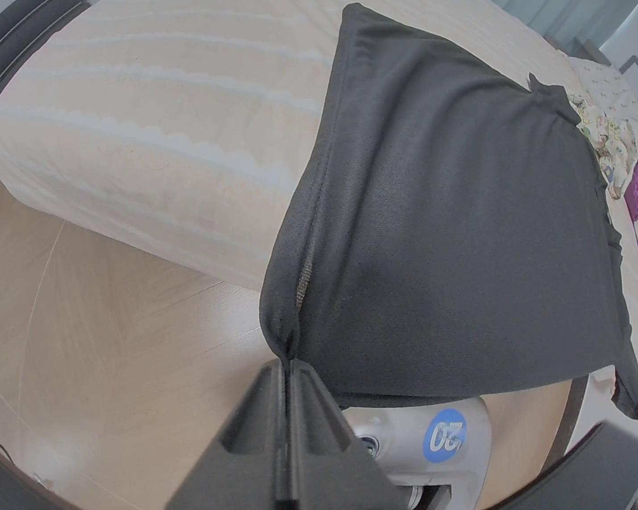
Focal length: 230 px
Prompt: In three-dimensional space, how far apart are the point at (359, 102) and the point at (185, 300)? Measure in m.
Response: Looks like 0.582m.

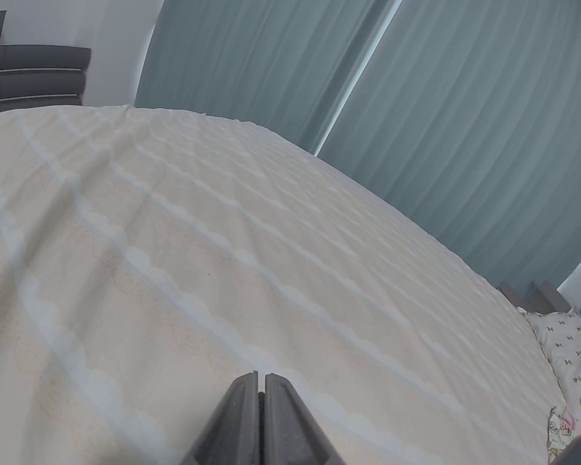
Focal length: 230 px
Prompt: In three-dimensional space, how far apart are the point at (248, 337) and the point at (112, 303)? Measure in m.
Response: Looks like 0.089m.

